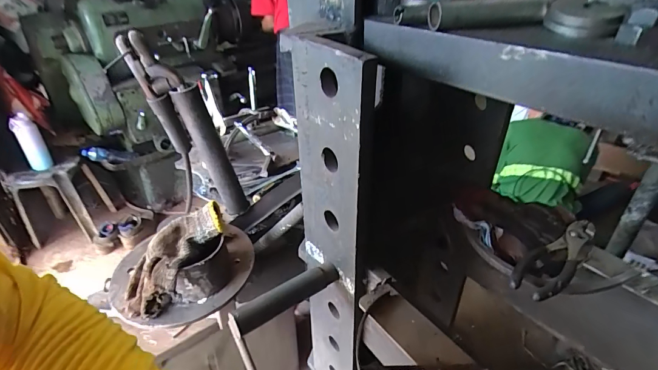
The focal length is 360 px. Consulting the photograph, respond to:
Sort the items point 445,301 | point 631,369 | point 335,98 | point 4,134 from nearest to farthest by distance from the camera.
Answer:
1. point 335,98
2. point 631,369
3. point 445,301
4. point 4,134

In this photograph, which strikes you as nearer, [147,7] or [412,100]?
[412,100]

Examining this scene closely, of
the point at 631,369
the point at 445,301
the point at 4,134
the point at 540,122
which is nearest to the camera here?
the point at 631,369

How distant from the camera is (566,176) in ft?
4.848

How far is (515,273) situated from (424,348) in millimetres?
162

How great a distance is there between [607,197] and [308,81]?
1.674 meters

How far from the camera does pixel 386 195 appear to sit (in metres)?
0.872

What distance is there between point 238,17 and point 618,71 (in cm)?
204.5

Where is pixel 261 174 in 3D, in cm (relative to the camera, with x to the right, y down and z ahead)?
(-17.8, -2.8, 95.0)

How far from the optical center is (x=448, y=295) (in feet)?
2.647

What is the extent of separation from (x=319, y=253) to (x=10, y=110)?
2.022 m

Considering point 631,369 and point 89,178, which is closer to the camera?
point 631,369

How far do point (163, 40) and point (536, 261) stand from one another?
1.825 metres

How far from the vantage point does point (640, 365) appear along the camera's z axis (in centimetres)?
49.0

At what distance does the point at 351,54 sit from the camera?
0.330 metres

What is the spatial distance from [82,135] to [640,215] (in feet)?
8.373

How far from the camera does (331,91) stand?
38.4 centimetres

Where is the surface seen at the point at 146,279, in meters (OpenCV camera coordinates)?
(-0.282, 0.146, 0.554)

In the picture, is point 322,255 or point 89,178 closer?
point 322,255

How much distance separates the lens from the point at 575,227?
20.02 inches

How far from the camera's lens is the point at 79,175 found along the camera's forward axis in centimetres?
210.9

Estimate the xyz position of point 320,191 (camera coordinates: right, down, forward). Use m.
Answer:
(-0.011, 0.009, 0.476)

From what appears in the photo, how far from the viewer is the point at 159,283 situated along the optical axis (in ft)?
1.744
